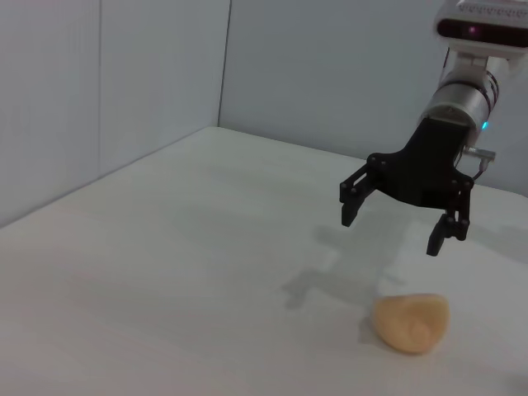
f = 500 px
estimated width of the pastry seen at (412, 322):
6.5 cm
